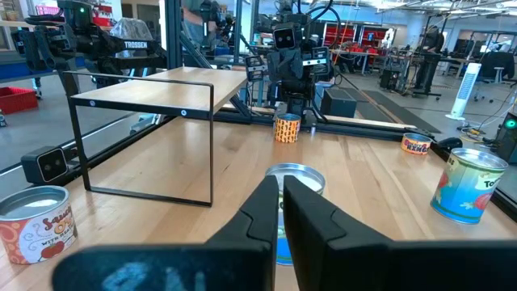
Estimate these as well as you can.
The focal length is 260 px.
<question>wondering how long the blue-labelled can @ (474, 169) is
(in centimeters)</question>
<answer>11.2</answer>
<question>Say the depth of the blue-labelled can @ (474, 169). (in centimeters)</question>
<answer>36.8</answer>
